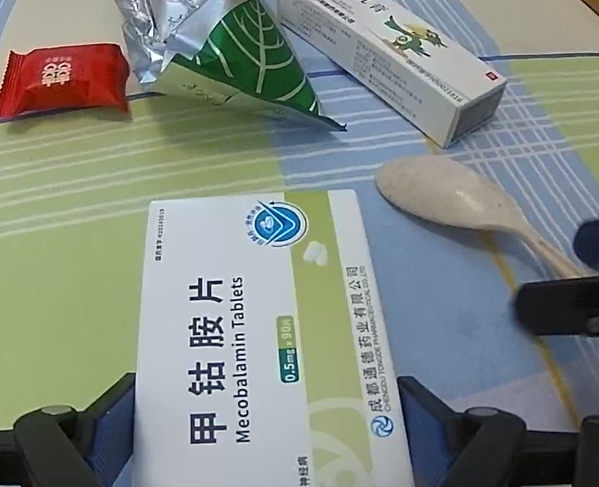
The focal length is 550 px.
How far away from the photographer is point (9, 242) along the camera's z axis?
0.645 ft

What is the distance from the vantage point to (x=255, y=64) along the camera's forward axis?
219 mm

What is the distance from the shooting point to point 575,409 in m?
0.165

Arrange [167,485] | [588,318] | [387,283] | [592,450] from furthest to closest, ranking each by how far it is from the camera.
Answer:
1. [387,283]
2. [588,318]
3. [167,485]
4. [592,450]

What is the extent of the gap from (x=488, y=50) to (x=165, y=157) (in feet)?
0.633

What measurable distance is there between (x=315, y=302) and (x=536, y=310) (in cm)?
7.2

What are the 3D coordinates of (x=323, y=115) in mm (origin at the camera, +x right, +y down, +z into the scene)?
(10, -54, 227)

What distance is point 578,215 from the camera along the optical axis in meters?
0.219

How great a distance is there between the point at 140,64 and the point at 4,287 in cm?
11.2

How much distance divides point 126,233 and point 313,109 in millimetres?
98

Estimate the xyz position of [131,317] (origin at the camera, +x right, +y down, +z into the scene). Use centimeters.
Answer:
(-5.7, 2.5, 18.0)

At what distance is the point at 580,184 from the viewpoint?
230mm

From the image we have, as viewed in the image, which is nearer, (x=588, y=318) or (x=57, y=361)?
(x=588, y=318)

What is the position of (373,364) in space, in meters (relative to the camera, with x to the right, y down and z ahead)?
(0.020, 0.032, 0.142)

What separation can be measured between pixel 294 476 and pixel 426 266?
0.102 m

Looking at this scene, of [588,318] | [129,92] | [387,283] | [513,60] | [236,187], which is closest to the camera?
[588,318]

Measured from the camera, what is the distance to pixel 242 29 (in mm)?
220

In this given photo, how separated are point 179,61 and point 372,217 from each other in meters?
0.094

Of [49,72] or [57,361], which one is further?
[49,72]

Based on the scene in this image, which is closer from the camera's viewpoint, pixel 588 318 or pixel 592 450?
pixel 592 450

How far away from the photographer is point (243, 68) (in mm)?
215

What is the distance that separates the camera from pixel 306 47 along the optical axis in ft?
0.911

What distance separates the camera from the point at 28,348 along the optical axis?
0.170 metres
